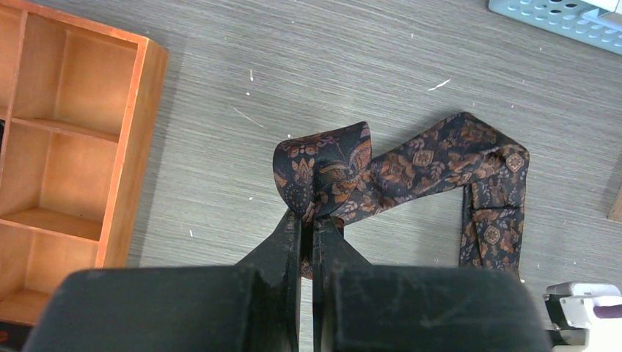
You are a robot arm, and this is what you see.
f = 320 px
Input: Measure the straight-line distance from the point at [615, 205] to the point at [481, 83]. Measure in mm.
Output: Around 210 millimeters
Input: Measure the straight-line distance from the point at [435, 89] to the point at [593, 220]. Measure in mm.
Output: Around 239 millimeters
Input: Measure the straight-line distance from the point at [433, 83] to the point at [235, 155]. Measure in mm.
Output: Around 210 millimeters
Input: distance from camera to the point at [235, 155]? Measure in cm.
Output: Around 30.9 centimeters
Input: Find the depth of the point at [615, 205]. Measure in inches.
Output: Around 13.7 inches
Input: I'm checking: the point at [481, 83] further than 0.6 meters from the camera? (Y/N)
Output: N
